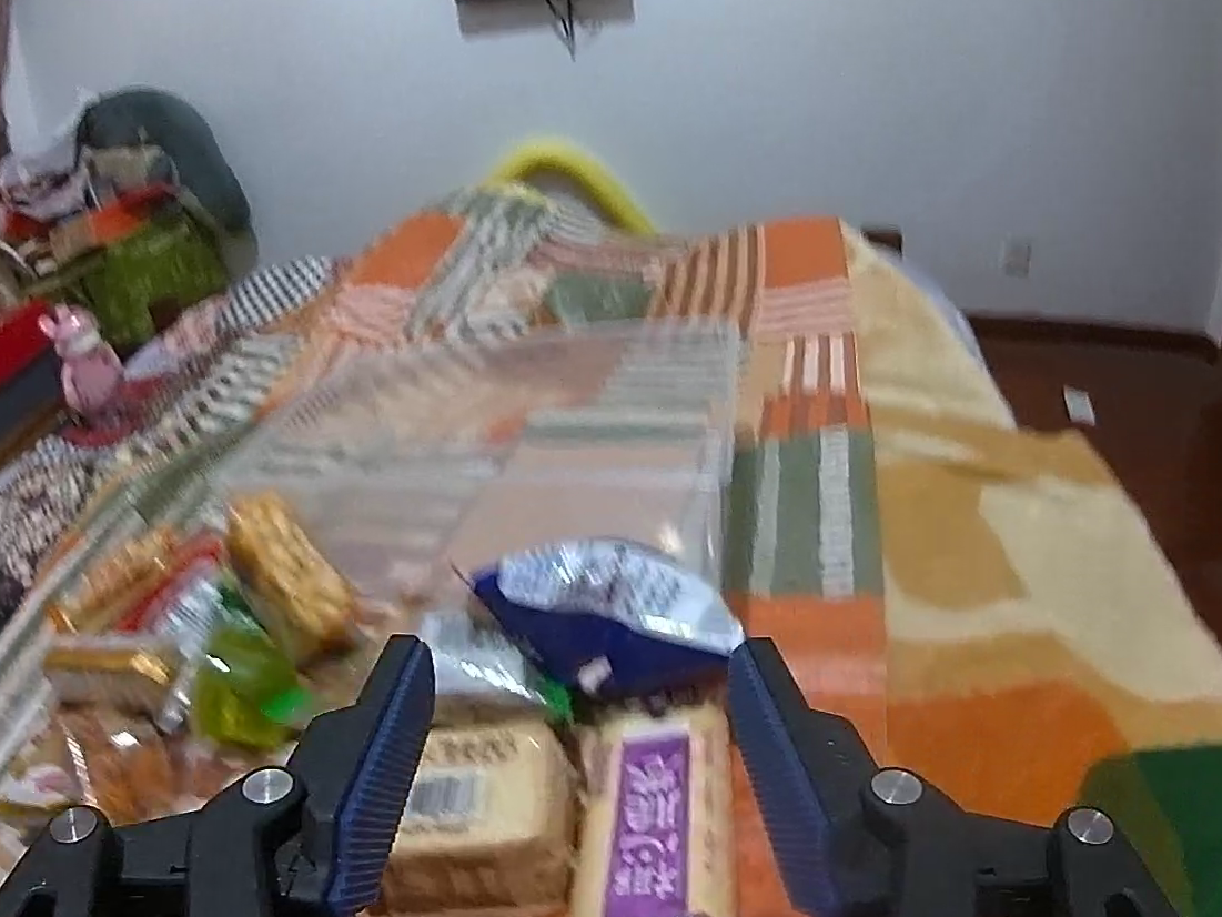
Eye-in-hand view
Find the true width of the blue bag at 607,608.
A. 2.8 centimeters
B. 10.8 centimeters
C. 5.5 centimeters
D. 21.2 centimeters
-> C. 5.5 centimeters
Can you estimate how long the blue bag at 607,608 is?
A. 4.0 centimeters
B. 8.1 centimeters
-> B. 8.1 centimeters
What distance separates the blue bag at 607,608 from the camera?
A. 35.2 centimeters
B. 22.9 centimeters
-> B. 22.9 centimeters
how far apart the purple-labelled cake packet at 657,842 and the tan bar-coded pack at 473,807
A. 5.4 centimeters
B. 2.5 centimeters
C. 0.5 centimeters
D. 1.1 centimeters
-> A. 5.4 centimeters
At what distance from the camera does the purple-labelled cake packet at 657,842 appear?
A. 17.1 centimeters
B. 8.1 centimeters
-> A. 17.1 centimeters
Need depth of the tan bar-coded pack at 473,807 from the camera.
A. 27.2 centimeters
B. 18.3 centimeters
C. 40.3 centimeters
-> B. 18.3 centimeters
